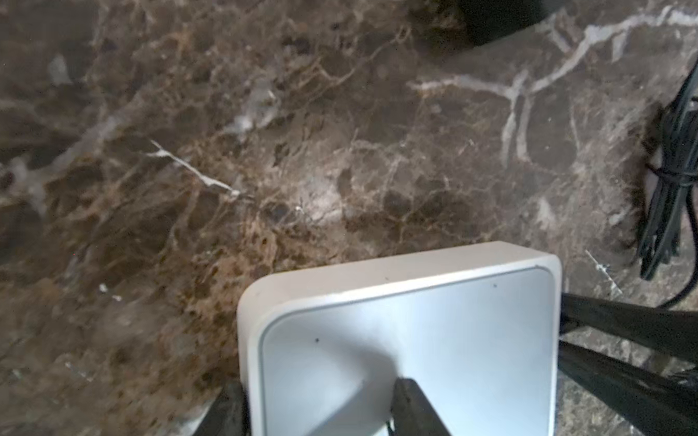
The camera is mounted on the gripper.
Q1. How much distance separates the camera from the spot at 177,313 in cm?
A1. 9.4

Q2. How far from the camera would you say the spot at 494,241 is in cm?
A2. 13.8

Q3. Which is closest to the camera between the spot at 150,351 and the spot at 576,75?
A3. spot at 150,351

